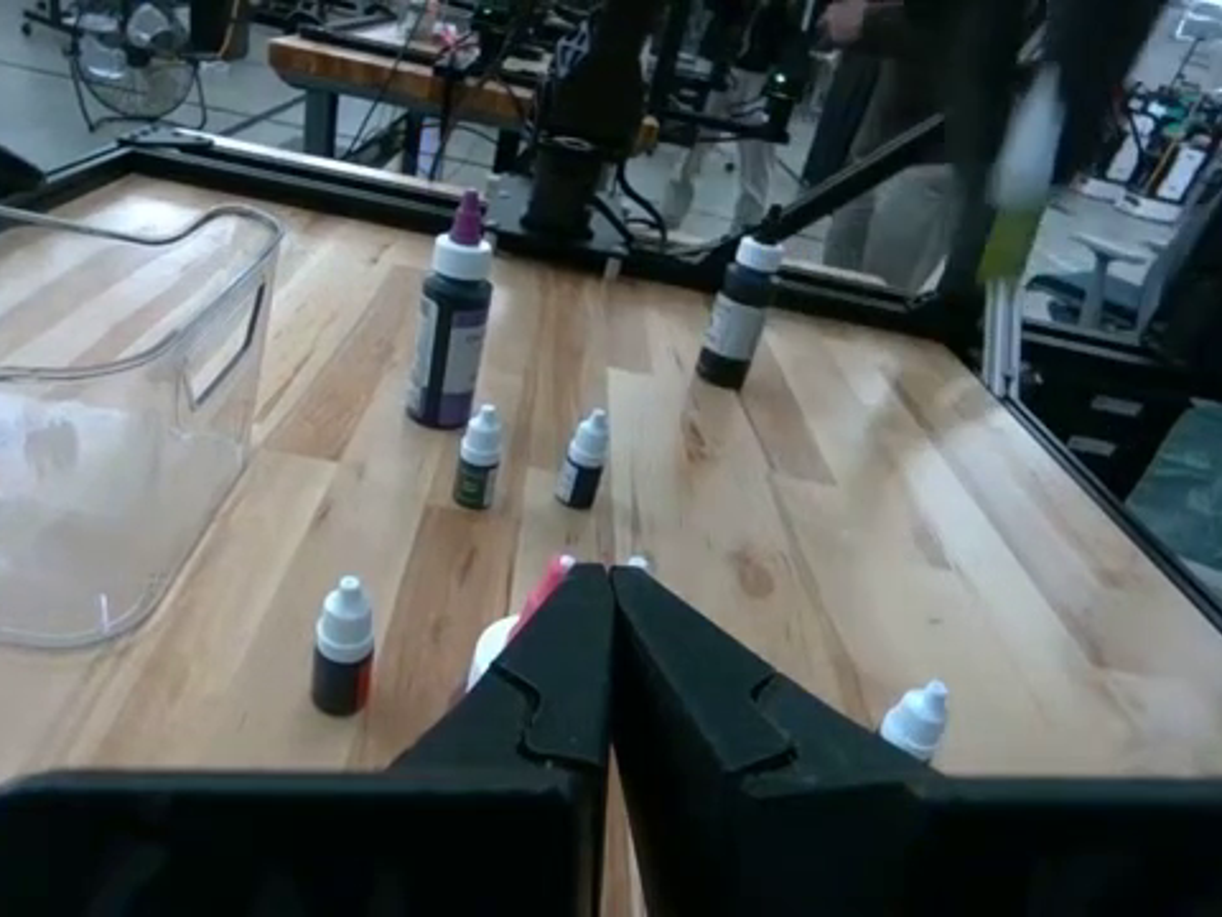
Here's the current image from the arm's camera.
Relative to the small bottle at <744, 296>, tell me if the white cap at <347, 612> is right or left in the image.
left
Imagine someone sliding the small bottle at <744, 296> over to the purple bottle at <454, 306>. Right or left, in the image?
left
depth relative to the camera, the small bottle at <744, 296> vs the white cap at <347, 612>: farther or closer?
farther
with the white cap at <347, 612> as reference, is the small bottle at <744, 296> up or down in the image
up
